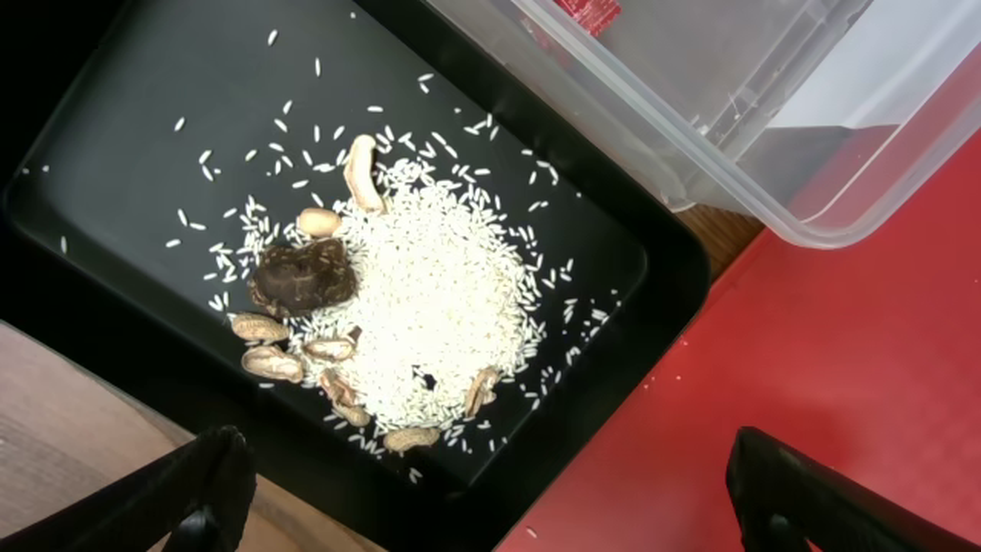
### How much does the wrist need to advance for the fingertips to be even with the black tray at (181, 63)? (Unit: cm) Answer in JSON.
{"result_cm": 15.1}

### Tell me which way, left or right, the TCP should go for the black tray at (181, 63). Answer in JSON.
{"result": "left"}

